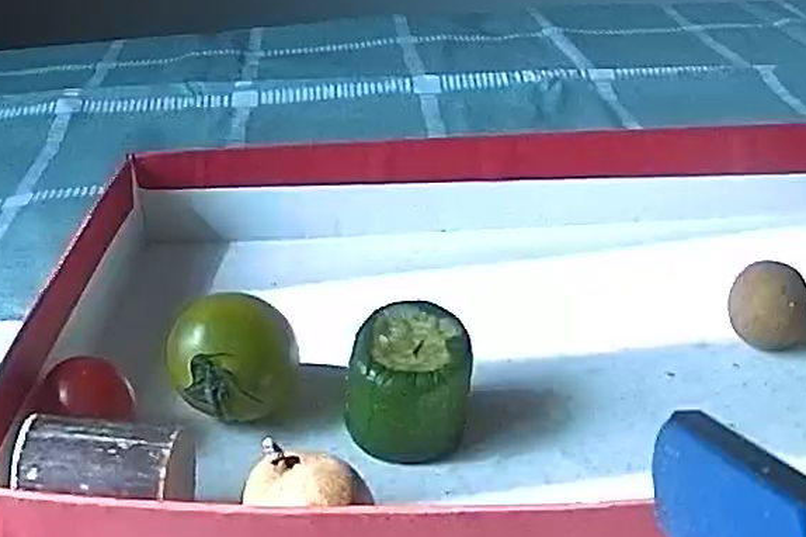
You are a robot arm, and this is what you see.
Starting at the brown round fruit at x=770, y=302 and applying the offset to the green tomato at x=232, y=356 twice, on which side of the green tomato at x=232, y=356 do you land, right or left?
Left
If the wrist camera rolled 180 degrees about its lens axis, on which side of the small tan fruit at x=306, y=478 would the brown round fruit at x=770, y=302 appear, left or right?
Left
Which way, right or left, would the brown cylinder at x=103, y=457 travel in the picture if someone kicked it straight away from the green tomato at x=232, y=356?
Left
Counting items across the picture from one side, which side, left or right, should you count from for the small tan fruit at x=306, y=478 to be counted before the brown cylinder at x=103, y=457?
Right
